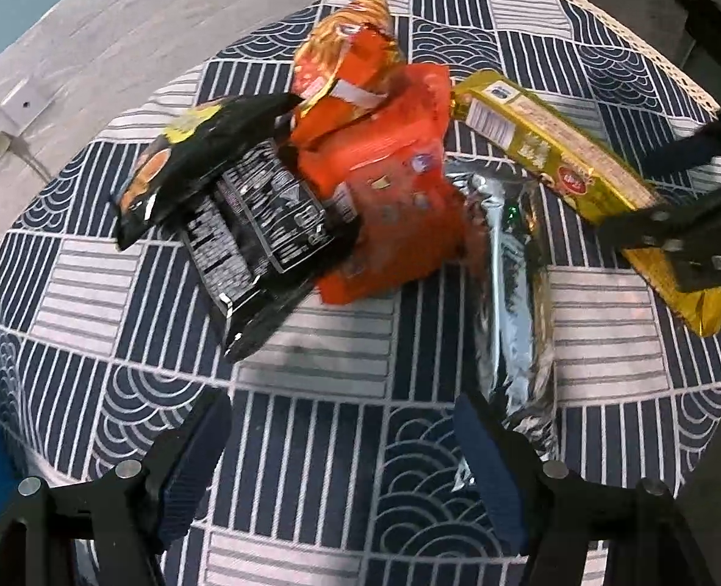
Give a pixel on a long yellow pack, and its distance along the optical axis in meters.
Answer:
(545, 152), 0.183 meters

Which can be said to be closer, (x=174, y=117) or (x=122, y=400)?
(x=122, y=400)

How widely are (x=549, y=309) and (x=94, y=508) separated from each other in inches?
6.61

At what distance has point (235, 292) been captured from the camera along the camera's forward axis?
16.4 cm

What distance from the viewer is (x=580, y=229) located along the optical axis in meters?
0.19

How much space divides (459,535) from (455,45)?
0.32 m

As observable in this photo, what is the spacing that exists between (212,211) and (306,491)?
0.14 metres

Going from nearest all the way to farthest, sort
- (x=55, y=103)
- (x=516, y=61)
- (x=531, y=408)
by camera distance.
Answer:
(x=531, y=408), (x=516, y=61), (x=55, y=103)

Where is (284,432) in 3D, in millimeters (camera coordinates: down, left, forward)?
(65, 35, 164)

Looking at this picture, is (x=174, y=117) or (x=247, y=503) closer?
(x=247, y=503)

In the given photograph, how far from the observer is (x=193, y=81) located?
0.22 m

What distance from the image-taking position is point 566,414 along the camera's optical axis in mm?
152

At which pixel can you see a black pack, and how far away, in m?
(258, 243), 0.165 m

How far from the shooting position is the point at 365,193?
178 millimetres

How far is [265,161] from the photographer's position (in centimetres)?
17.1

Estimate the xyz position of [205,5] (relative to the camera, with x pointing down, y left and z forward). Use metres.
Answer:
(-0.574, 0.298, 0.532)

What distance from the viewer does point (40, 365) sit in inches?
6.41

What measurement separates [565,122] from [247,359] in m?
0.22

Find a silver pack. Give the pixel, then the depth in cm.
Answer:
[514,304], 13.9 cm

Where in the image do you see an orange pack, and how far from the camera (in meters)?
[392, 201], 0.172 meters

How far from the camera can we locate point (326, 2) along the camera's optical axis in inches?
9.58
